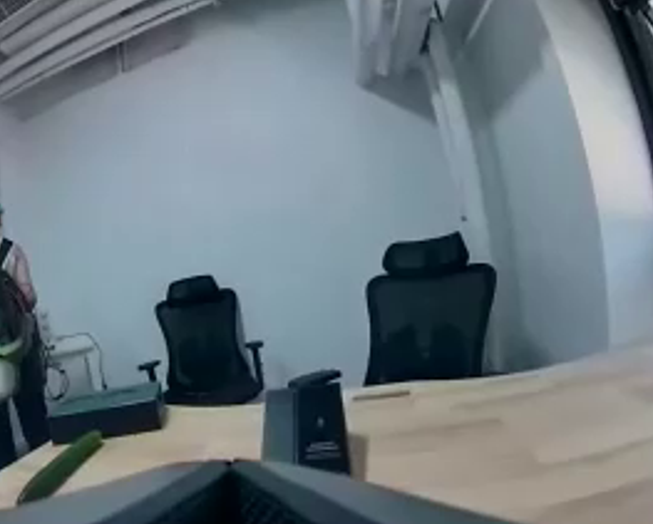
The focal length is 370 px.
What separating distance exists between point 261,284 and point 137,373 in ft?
3.489

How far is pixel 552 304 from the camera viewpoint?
1453 millimetres

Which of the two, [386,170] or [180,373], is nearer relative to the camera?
[180,373]

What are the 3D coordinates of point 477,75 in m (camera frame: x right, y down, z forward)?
(0.750, -0.878, 1.729)

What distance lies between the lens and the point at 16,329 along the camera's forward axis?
102.3cm

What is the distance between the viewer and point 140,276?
219.4 cm

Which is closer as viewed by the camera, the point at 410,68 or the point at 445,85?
the point at 445,85

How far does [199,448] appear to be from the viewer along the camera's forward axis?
561 mm

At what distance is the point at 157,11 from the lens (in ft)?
6.083

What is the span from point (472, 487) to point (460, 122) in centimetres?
156.2

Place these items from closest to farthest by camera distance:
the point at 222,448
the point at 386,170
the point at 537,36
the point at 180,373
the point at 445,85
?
1. the point at 222,448
2. the point at 537,36
3. the point at 445,85
4. the point at 180,373
5. the point at 386,170

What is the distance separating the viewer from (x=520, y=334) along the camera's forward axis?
181.5 cm

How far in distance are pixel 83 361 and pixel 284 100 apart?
6.205 ft

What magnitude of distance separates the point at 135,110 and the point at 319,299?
5.655 ft

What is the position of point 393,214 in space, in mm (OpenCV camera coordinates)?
(372, -259, 2117)

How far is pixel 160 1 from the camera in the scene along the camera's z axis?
1844 mm

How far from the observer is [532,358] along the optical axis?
168.7 cm

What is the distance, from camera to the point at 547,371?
2.298 feet

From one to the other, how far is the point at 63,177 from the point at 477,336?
2.682 metres

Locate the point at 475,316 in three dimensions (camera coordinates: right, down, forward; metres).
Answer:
(0.519, 0.183, 1.309)

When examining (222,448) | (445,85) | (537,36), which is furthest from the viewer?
(445,85)

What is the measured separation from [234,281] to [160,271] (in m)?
0.498

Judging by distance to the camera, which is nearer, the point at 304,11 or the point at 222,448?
the point at 222,448
